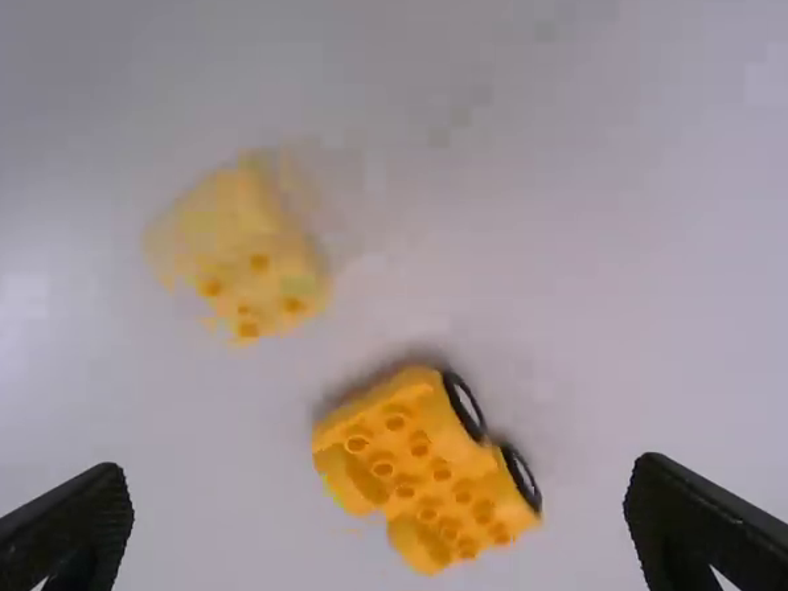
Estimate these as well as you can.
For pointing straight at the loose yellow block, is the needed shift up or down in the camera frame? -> Up.
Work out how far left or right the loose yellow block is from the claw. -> Should be 3.9 centimetres left.
